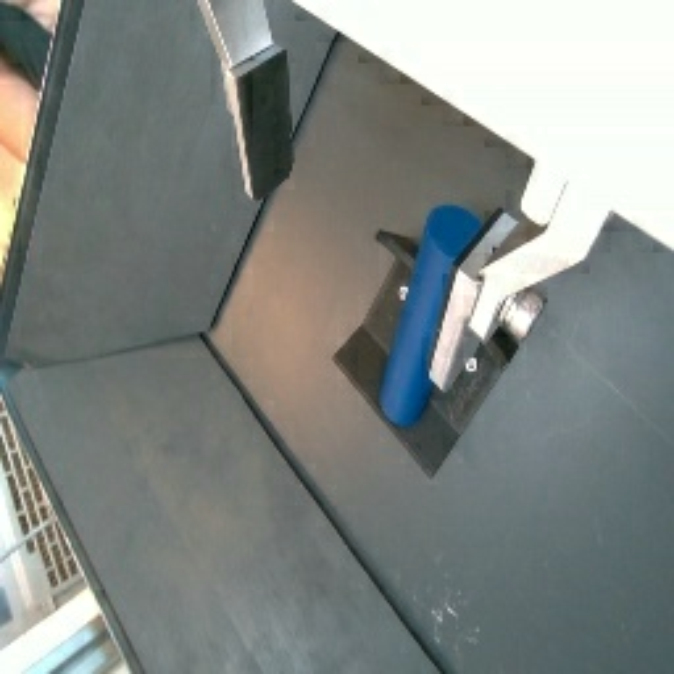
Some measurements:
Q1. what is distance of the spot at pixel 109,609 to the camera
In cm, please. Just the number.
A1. 40.3

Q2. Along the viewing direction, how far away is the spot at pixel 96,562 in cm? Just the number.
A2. 41.3

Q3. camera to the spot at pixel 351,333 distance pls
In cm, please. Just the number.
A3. 41.6

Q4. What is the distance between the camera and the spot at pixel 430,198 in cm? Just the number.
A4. 36.9

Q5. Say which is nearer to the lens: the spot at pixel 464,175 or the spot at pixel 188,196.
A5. spot at pixel 464,175

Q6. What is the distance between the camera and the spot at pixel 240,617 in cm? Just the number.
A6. 39.8

